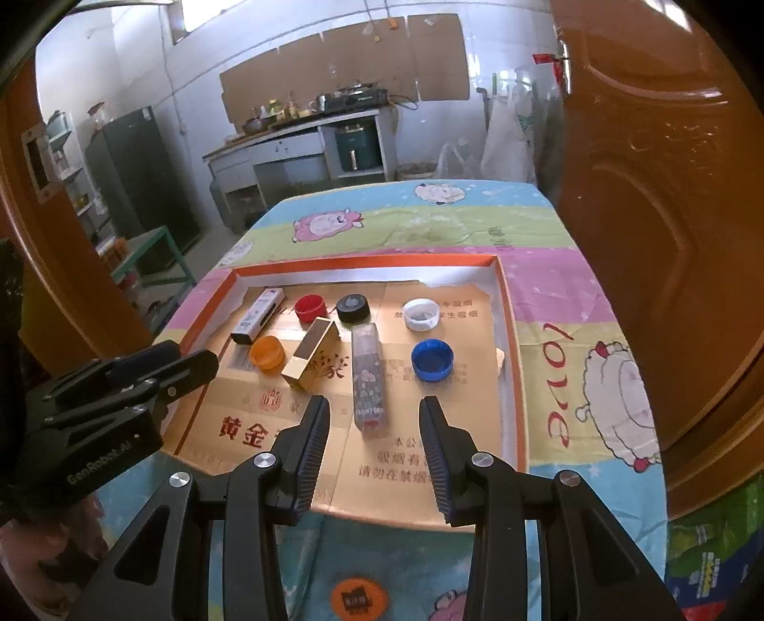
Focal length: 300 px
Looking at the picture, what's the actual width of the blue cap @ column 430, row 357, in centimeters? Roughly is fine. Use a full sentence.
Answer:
Measured across, the blue cap @ column 430, row 357 comes to 3 cm.
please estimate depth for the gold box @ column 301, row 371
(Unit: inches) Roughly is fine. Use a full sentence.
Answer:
The range from the camera to the gold box @ column 301, row 371 is 8 in.
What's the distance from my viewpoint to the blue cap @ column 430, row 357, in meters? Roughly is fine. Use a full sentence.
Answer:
From where the picture was taken, the blue cap @ column 430, row 357 is about 0.21 m away.
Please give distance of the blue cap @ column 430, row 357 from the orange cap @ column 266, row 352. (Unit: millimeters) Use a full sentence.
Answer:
distance from the blue cap @ column 430, row 357 to the orange cap @ column 266, row 352 is roughly 137 mm
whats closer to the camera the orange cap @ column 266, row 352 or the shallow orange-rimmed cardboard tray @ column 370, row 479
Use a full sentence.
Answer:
Between the orange cap @ column 266, row 352 and the shallow orange-rimmed cardboard tray @ column 370, row 479, the one more in the foreground is the shallow orange-rimmed cardboard tray.
